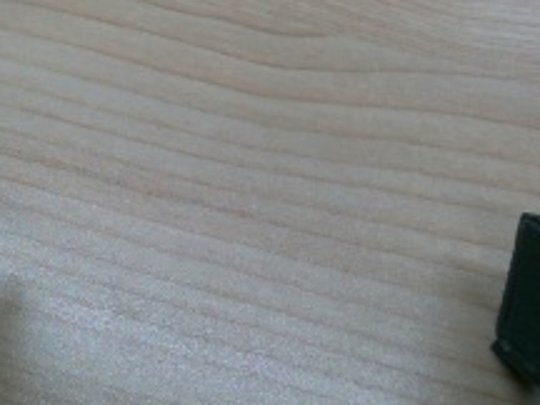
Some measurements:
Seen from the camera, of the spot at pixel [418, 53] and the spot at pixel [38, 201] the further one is the spot at pixel [418, 53].
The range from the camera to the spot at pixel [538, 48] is 5.3 inches.
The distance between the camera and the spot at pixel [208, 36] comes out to 4.9 inches.
